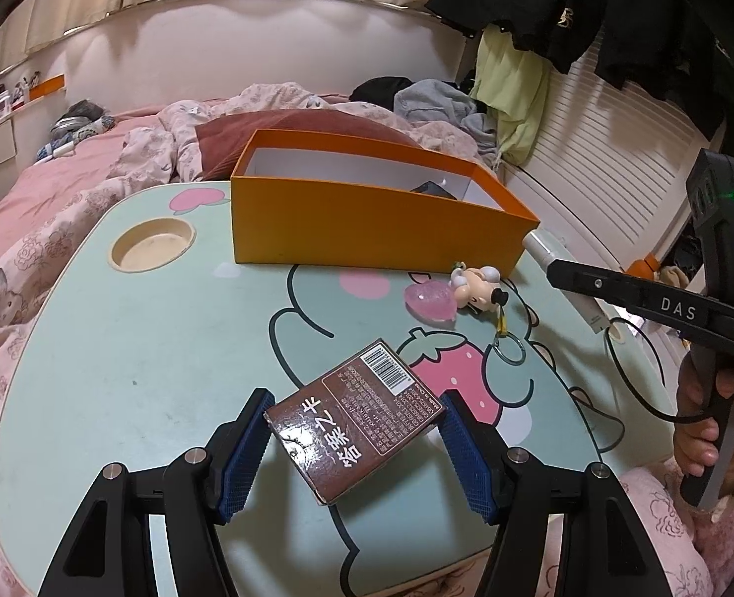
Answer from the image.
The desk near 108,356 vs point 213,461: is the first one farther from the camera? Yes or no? yes
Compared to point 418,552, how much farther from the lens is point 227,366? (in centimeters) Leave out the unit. 4.9
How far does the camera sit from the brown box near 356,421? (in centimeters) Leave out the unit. 9.9
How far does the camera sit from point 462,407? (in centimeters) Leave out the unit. 10.0
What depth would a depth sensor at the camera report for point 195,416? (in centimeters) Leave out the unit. 12.2
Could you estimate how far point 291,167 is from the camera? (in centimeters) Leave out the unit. 27.9
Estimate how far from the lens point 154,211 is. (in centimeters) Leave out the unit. 23.7
